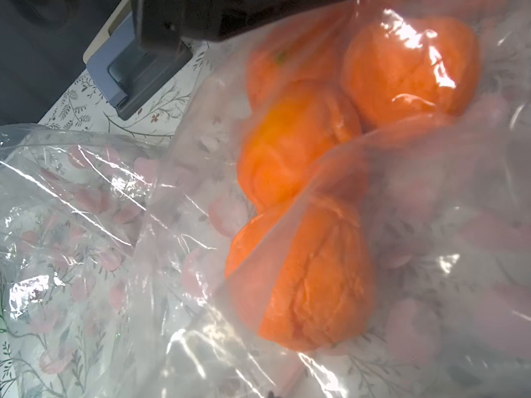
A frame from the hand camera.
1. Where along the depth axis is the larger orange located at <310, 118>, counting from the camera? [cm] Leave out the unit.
17.4
